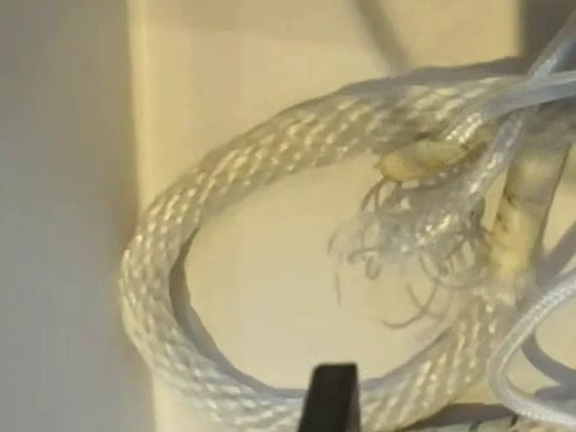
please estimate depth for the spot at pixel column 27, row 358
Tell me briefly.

Roughly 31.6 centimeters from the viewpoint.

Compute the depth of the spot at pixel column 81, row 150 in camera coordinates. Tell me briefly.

31.8 centimeters from the camera.

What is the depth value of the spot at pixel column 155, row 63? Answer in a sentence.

The depth is 32.5 centimeters.

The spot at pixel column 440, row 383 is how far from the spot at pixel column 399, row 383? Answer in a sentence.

My estimate is 1.5 centimeters.

